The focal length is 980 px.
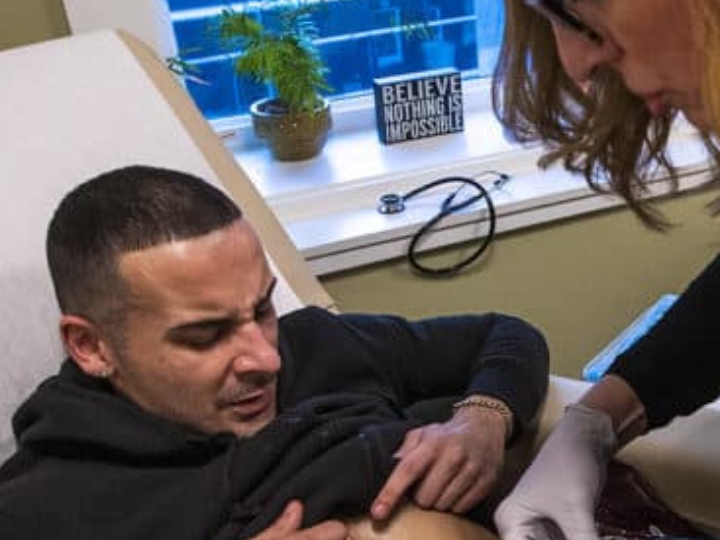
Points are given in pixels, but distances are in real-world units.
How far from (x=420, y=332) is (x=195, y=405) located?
0.40 metres

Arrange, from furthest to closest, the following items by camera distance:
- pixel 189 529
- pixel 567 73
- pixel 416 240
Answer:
pixel 416 240 → pixel 189 529 → pixel 567 73

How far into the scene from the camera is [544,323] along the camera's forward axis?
6.68 ft

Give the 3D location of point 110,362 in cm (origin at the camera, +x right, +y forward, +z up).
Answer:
(-26, 114, -10)

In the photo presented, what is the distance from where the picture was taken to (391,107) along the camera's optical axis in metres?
2.08

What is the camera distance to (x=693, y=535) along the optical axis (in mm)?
1155

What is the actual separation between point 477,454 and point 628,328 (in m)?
0.96

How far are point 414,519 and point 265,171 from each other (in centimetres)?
106

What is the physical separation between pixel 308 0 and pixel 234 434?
109 cm

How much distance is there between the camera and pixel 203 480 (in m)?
1.10

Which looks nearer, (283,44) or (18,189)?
(18,189)

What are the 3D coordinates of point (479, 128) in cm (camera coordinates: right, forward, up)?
(27, 222, 32)

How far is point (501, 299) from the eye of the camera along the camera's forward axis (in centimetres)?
196

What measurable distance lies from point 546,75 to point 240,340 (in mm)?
439

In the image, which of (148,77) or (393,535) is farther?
(148,77)

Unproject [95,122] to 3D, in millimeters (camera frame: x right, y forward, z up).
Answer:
(-335, 1422, 193)

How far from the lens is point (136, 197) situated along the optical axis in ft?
3.67

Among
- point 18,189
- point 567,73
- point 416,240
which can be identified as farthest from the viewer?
point 416,240

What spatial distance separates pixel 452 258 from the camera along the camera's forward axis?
1893 mm

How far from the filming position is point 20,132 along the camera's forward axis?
1.37 m

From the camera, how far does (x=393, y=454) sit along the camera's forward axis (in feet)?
3.83

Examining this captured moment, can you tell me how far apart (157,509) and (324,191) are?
953 millimetres

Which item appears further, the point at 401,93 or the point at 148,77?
the point at 401,93
